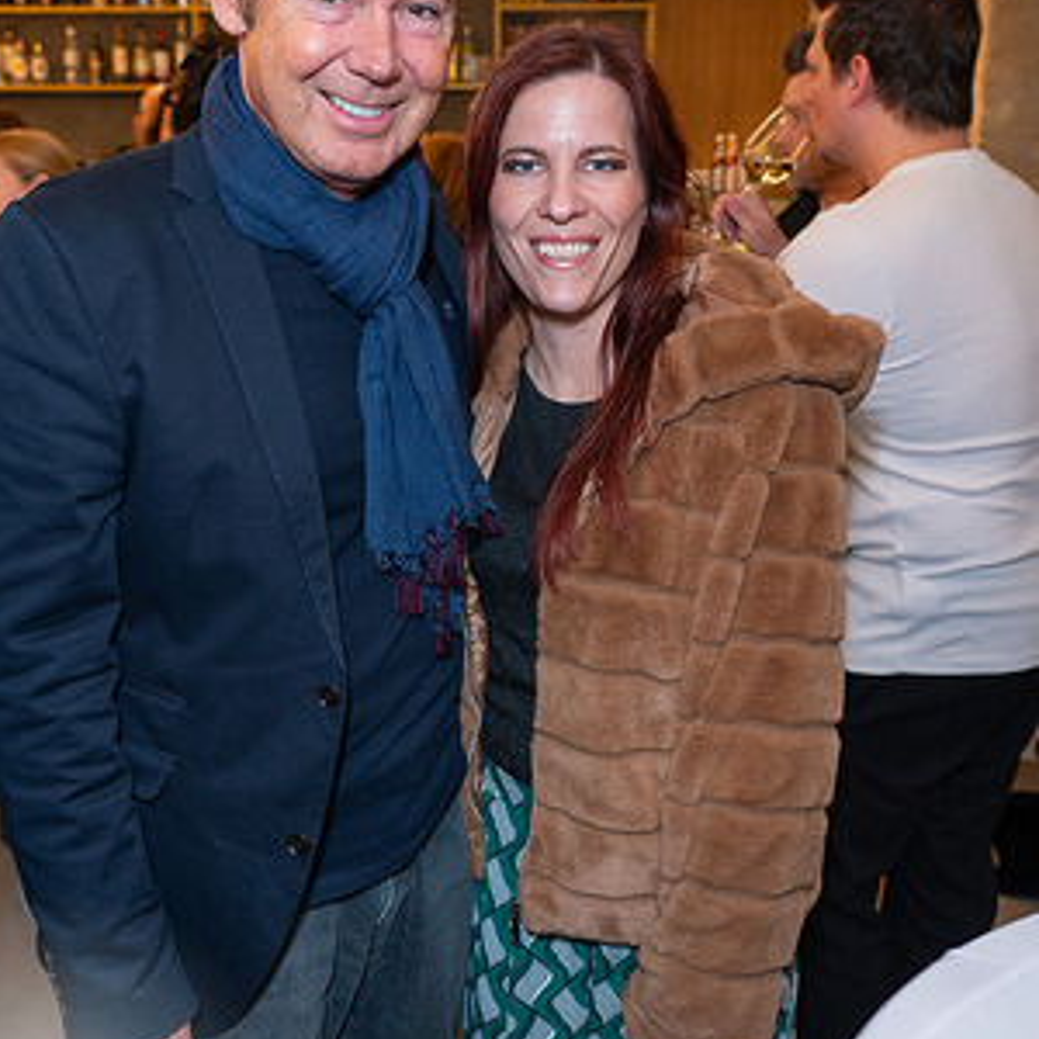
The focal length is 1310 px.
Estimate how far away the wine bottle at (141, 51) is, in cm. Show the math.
Opposite edges: (141, 25), (141, 85)
Physical span ≈ 33.5 cm
Span in the image = 85 − 25 = 60 px
Depth = focal length × physical span ÷ span in the image = 1310 × 33.5 ÷ 60 = 731.4 cm
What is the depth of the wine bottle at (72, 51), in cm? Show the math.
Opposite edges: (71, 23), (70, 86)
Physical span ≈ 33.9 cm
Span in the image = √((71 − 70)² + (86 − 23)²) = 63 px
Depth = focal length × physical span ÷ span in the image = 1310 × 33.9 ÷ 63 = 704.9 cm
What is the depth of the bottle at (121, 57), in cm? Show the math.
Opposite edges: (120, 23), (120, 84)
Physical span ≈ 33.2 cm
Span in the image = 84 − 23 = 61 px
Depth = focal length × physical span ÷ span in the image = 1310 × 33.2 ÷ 61 = 713.0 cm
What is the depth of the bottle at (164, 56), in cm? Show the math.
Opposite edges: (161, 24), (163, 82)
Physical span ≈ 32.3 cm
Span in the image = √((163 − 161)² + (82 − 24)²) = 58 px
Depth = focal length × physical span ÷ span in the image = 1310 × 32.3 ÷ 58 = 729.5 cm
